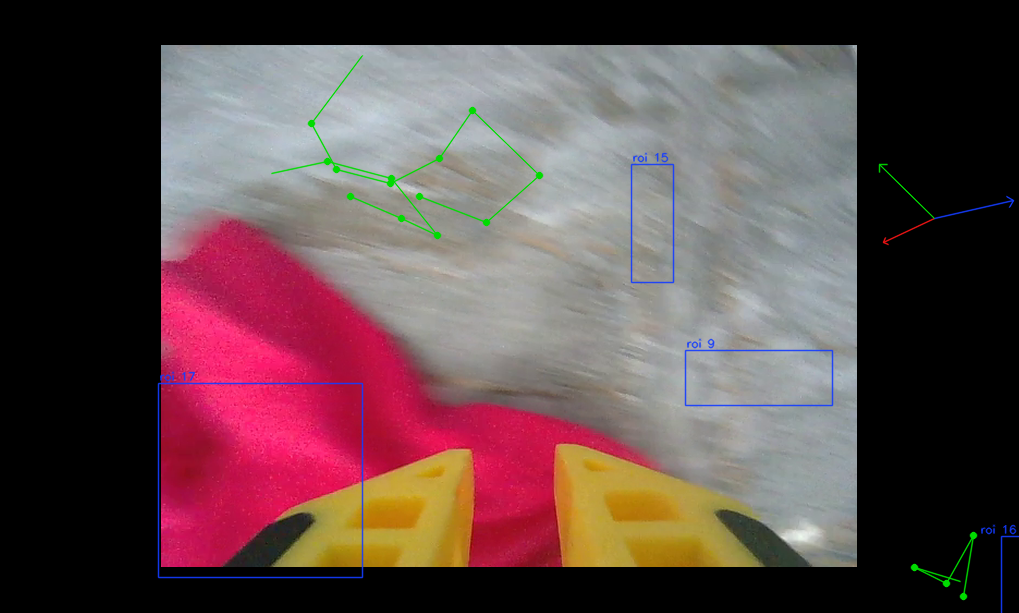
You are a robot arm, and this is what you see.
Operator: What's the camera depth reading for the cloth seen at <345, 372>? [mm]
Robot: About 155 mm
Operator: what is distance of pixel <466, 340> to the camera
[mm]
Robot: About 156 mm
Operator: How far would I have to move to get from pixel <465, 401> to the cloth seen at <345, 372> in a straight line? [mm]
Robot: About 45 mm
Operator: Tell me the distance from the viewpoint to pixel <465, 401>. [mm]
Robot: About 157 mm
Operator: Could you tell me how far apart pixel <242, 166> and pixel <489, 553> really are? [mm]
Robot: About 175 mm
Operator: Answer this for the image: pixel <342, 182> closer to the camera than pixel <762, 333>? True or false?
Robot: False
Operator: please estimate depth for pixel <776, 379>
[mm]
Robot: About 140 mm
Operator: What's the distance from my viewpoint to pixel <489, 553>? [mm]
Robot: About 147 mm
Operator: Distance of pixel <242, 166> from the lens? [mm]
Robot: About 168 mm
